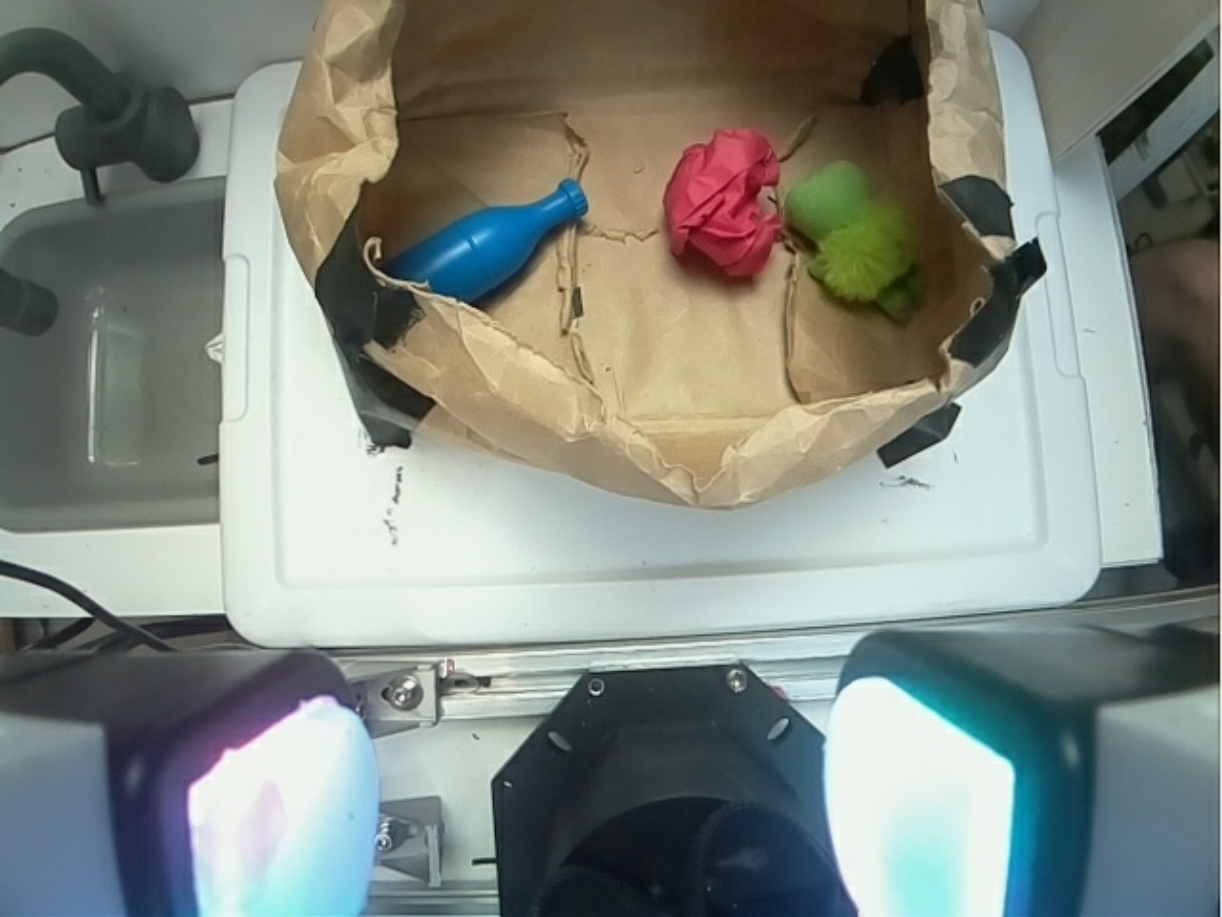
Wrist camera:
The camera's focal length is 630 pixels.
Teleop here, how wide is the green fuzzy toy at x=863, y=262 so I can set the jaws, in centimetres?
roughly 4.3 centimetres
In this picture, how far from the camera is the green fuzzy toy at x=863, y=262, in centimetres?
Looks like 26.5 centimetres.
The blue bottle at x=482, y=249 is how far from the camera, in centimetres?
I'd say 27.0 centimetres.
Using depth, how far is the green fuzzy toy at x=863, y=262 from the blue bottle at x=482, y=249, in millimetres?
They're about 164 millimetres apart.
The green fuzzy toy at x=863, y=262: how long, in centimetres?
around 7.4 centimetres
